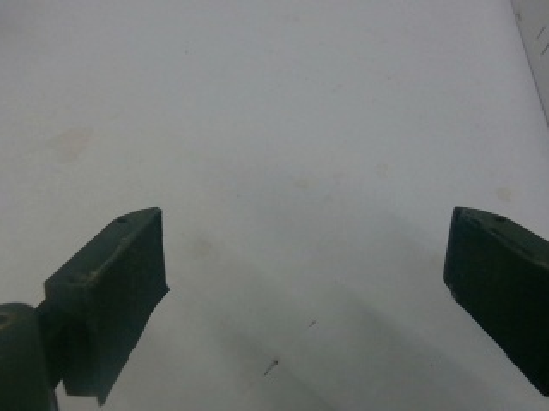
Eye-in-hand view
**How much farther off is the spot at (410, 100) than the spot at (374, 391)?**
~6.9 cm

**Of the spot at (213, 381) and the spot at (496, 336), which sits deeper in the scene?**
The spot at (213, 381)

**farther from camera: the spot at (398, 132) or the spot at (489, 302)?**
The spot at (398, 132)

